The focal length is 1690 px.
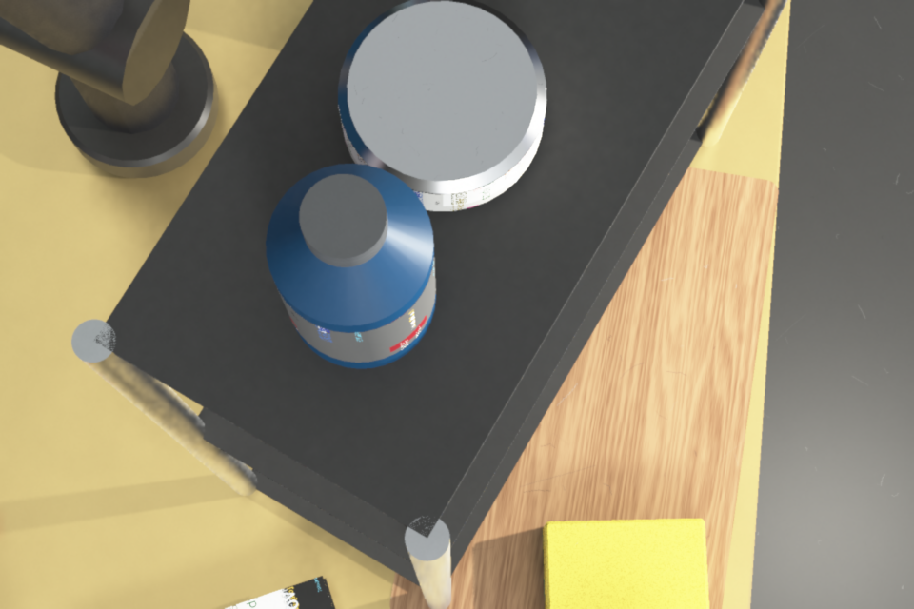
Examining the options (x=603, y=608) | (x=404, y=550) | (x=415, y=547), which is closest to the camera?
(x=415, y=547)

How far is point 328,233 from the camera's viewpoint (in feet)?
1.897

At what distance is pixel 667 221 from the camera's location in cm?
125.1

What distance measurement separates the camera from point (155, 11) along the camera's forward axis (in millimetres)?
1060

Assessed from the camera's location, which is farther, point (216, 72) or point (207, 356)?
point (216, 72)

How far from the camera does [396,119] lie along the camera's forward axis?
0.682 metres

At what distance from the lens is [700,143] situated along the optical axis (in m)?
1.257

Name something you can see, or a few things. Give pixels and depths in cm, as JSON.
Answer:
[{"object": "can", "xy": [444, 100], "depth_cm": 68.4}]

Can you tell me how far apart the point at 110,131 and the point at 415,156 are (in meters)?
0.602

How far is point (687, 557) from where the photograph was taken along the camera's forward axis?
3.814 ft

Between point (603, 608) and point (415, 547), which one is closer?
point (415, 547)

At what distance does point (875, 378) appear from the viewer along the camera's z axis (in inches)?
79.90

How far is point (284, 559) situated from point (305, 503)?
0.137 feet

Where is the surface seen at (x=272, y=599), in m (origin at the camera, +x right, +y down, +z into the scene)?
(-0.126, 0.203, 1.161)

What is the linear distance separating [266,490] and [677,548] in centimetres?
29.1

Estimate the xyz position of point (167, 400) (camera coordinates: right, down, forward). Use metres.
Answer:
(-0.141, 0.047, 0.826)

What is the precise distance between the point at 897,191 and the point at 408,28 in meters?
1.498

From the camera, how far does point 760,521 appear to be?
1992mm
